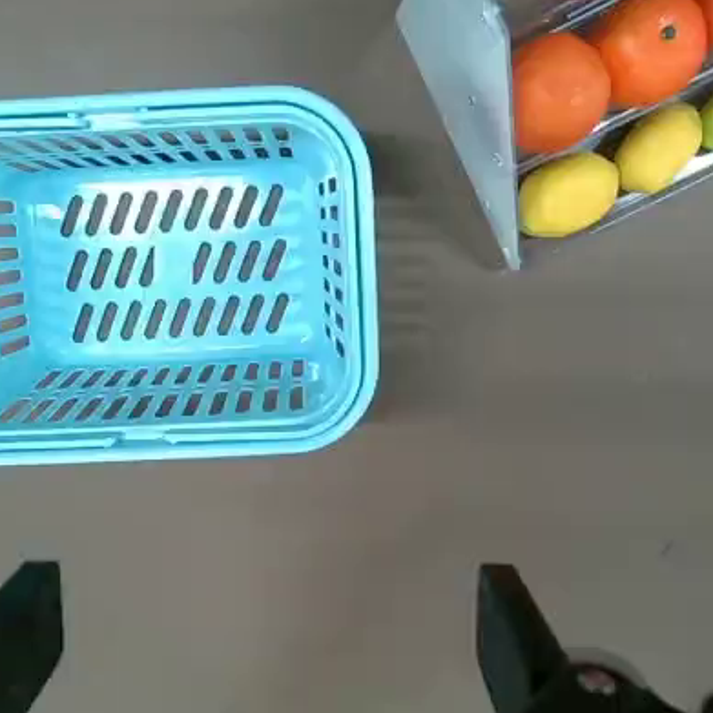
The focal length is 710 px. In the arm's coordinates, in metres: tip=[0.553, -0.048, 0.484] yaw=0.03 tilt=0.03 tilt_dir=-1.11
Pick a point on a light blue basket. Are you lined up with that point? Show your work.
Light blue basket: at (117, 103)
Spot straight below the gripper: (304, 320)
Gap right in the image: about -0.110 m
Gap up in the image: about 0.156 m
Image right, in the arm's axes = (cos(yaw), sin(yaw)) = (cos(0.03), sin(0.03)) = (1.000, 0.030)
Image up, in the arm's axes = (-sin(yaw), cos(yaw)) = (-0.030, 1.000)
Move = gap right * image right + gap up * image up = -0.110 * (1.000, 0.030) + 0.156 * (-0.030, 1.000) = (-0.115, 0.153) m
New position = tip + move = (0.553, -0.048) + (-0.115, 0.153) = (0.438, 0.105) m
Distance to move = sqrt((-0.115)^2 + 0.153^2) = 0.191 m
Lined up (within 0.02 m)? 0.191 >= 0.02, so no
